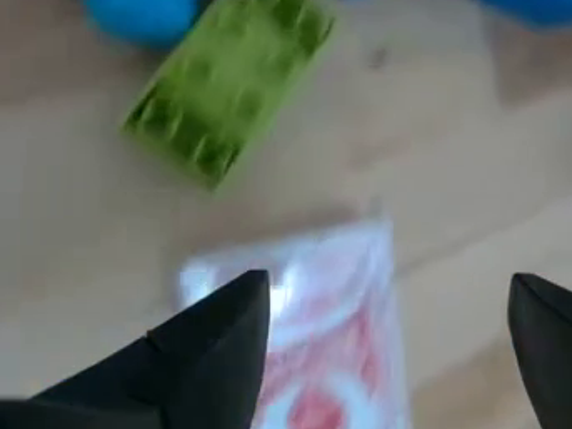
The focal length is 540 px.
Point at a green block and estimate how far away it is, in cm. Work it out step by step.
Position in the image: (230, 89)
Edges: (187, 32), (281, 105)
Apparent size = sqrt((281 - 187)^2 + (105 - 32)^2) = 119 px
Actual size: about 3.2 cm
Distance = focal length * actual size / apparent size = 540 * 3.2 / 119 = 14.5 cm
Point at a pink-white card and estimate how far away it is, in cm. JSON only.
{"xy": [306, 353], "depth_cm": 18.9}
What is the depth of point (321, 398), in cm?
19.3
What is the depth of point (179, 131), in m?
0.146
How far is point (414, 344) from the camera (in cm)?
20.8
